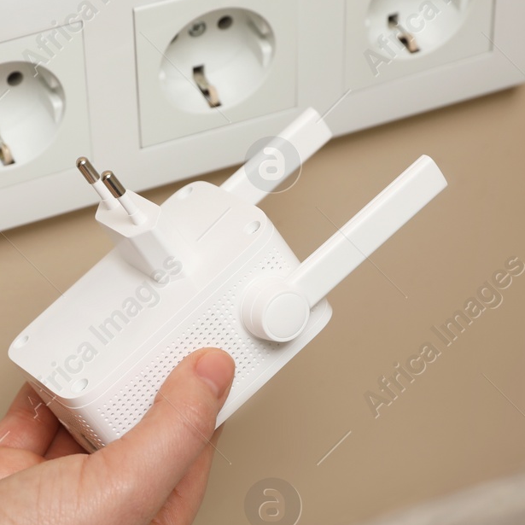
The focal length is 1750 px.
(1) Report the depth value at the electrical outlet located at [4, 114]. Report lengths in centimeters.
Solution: 56.2 cm
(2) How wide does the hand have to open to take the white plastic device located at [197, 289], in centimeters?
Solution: 8.4 cm
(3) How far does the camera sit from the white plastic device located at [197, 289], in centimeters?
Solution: 51.9 cm
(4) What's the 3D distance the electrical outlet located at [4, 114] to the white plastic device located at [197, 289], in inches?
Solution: 3.7 in
